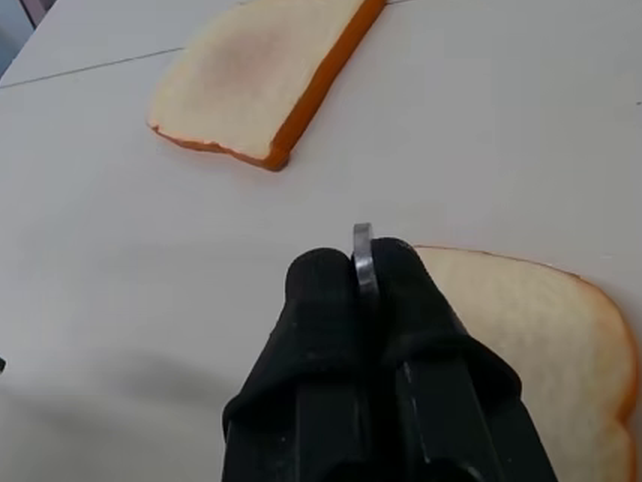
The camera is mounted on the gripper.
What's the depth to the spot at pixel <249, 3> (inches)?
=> 14 inches.
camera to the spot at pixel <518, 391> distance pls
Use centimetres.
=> 7 centimetres.
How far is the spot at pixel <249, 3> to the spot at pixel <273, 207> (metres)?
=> 0.16 metres.
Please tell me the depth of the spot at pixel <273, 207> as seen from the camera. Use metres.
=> 0.27 metres.
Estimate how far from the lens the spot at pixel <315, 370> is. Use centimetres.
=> 6 centimetres.
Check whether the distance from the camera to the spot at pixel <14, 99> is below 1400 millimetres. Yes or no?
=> Yes.
